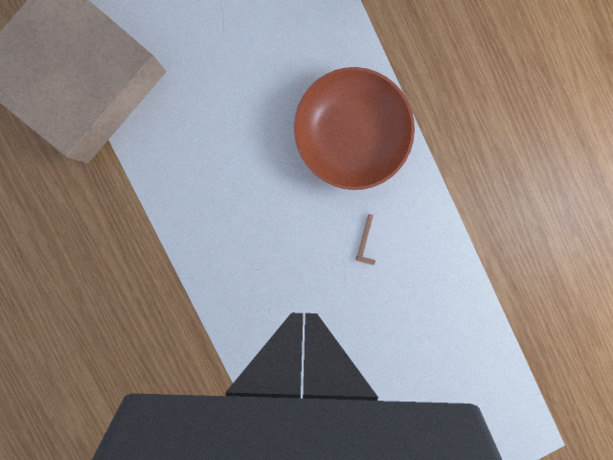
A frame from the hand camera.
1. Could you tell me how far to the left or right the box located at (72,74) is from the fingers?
Left 20.8 cm.
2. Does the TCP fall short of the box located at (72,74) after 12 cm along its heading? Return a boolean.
True
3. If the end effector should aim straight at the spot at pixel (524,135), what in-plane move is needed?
Right 22.7 cm, up 1.4 cm.
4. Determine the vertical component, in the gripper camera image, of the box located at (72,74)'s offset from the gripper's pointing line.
Up 7.6 cm.
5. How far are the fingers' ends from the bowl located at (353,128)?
24.0 cm.
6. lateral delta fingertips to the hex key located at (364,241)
Right 5.7 cm.
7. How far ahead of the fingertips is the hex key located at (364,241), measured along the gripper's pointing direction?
17.9 cm.
